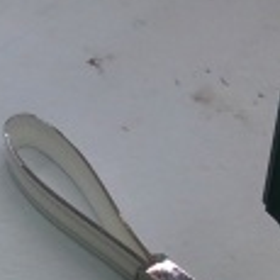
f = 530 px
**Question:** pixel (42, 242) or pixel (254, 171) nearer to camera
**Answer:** Pixel (42, 242).

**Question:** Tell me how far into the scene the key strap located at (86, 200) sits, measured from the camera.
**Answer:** 0.188m.

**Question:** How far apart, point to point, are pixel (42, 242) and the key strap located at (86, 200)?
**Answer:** 0.021m.

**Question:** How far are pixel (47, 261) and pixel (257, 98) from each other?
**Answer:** 0.119m.

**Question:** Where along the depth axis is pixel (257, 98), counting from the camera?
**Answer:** 0.242m.

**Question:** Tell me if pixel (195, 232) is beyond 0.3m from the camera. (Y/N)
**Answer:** N.

